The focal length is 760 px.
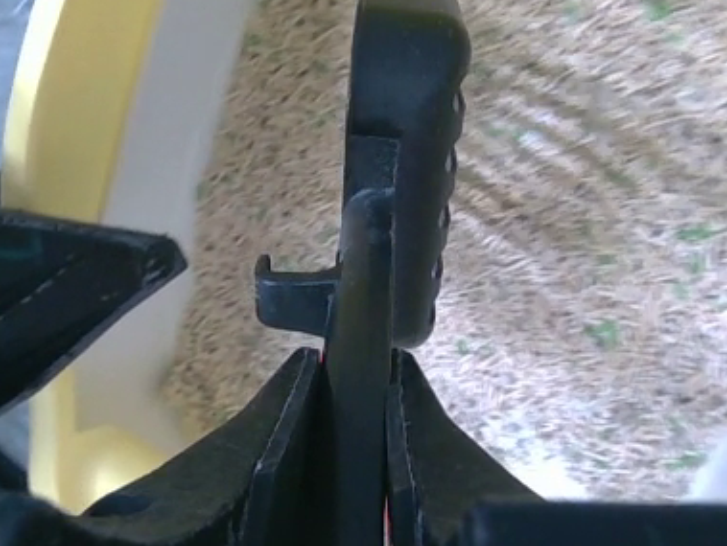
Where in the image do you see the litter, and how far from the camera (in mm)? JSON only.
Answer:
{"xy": [674, 106], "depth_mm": 273}

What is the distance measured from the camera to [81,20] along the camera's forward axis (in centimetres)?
22.9

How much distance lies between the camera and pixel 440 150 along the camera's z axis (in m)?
0.172

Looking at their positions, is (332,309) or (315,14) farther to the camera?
(315,14)

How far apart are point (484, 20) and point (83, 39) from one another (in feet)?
0.476

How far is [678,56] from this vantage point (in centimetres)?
26.7

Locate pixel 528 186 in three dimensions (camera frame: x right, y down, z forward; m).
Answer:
(0.065, -0.034, 0.297)

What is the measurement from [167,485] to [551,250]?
9.41 inches

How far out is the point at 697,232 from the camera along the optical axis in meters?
0.277

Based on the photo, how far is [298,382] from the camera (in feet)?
0.405

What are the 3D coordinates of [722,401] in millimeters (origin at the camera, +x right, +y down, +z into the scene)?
(138, 49, 284)

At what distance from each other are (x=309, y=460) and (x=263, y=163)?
0.240 m

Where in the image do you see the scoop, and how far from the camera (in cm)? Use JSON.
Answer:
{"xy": [401, 125], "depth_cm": 16.6}

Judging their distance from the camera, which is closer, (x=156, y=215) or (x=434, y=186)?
(x=434, y=186)

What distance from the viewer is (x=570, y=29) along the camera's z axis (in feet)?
0.902

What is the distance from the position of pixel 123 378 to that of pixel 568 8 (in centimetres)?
24.1

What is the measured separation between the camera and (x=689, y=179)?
276 mm

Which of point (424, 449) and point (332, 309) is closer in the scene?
point (424, 449)

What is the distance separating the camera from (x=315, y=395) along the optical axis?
125 mm
